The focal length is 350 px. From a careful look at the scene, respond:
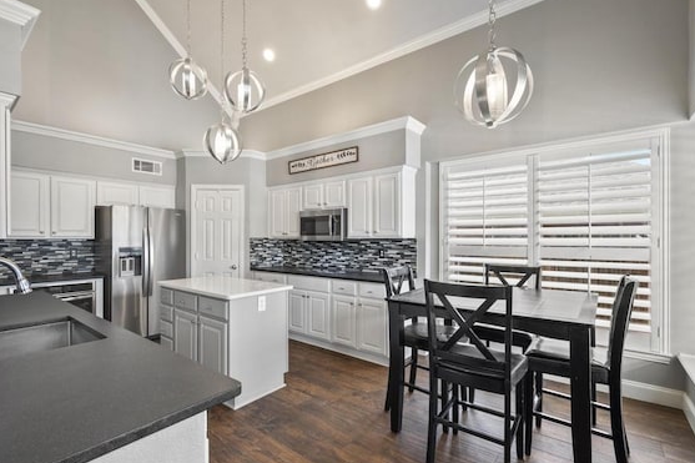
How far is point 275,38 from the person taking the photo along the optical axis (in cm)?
496

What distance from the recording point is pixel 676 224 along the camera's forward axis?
9.74 ft

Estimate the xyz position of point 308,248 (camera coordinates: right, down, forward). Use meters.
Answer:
(-0.61, 0.27, 5.44)

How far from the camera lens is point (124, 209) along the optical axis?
4447mm

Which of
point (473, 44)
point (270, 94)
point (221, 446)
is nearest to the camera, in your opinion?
point (221, 446)

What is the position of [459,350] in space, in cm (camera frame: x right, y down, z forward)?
(72, 77, 230)

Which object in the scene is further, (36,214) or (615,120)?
(36,214)

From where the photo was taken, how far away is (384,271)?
115 inches

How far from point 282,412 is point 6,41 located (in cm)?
369

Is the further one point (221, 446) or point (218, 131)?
point (218, 131)

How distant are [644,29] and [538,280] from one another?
2254 mm

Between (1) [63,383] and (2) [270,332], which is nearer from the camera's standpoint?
(1) [63,383]

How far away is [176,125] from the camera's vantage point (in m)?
5.71

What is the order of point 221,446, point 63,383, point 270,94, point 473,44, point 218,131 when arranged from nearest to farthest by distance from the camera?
point 63,383, point 221,446, point 218,131, point 473,44, point 270,94

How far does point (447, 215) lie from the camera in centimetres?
411

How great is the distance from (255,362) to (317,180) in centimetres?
264

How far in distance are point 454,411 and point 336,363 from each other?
1.68 metres

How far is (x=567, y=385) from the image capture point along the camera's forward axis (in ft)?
11.1

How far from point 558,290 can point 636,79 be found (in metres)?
1.90

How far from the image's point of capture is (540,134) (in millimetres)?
3524

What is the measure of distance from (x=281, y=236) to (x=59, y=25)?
4008mm

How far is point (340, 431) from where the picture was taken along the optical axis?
254 cm

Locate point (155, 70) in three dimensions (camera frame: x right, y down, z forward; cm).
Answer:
(-303, -253, 545)
